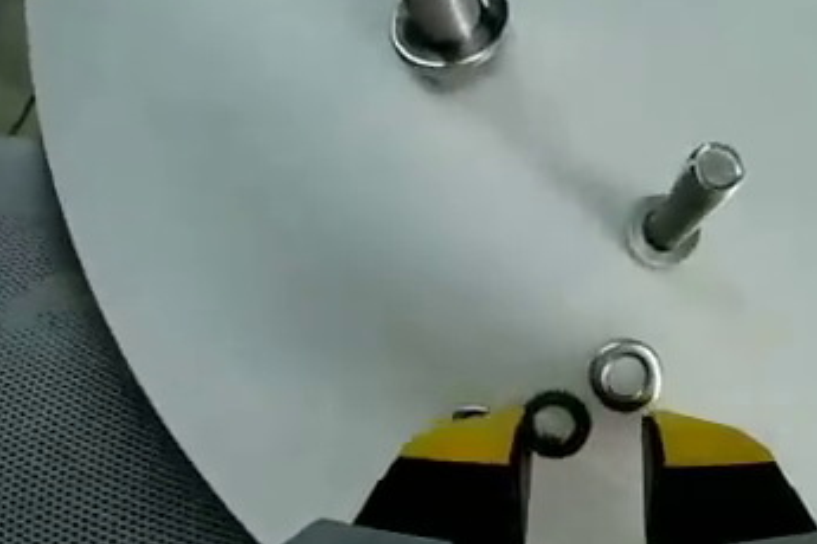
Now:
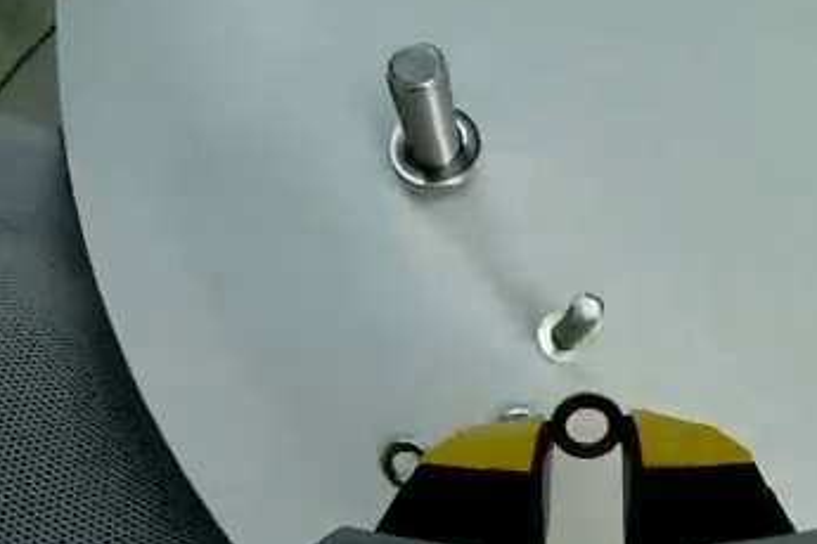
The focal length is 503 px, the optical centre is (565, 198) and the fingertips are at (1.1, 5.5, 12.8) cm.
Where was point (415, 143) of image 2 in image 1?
[421, 14]
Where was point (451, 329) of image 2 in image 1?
[502, 243]
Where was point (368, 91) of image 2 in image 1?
out of view
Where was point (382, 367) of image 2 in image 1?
[418, 308]
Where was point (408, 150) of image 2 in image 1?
[414, 26]
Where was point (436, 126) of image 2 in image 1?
out of view
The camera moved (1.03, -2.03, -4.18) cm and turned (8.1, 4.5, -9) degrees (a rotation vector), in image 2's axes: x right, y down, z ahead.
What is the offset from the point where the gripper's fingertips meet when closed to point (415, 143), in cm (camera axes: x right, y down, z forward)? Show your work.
In image 1: (421, 14)
Lens distortion: too large to triangulate
Depth ≈ 17.3 cm
Right of the camera ≈ -5.4 cm
Down from the camera ≈ -2.0 cm
Offset = (right, down, depth) - fingertips = (-5.4, -2.0, 17.3) - (1.1, 5.5, 12.8) = (-6.5, -7.5, 4.5) cm
If I closed now, would that point be between the fingertips? no
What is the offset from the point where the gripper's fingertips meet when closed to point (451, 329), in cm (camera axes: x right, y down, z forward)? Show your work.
In image 1: (502, 243)
Lens distortion: too large to triangulate
Depth ≈ 18.0 cm
Right of the camera ≈ -4.3 cm
Down from the camera ≈ 4.9 cm
Offset = (right, down, depth) - fingertips = (-4.3, 4.9, 18.0) - (1.1, 5.5, 12.8) = (-5.4, -0.6, 5.2) cm
If I closed now, would that point be between the fingertips? no
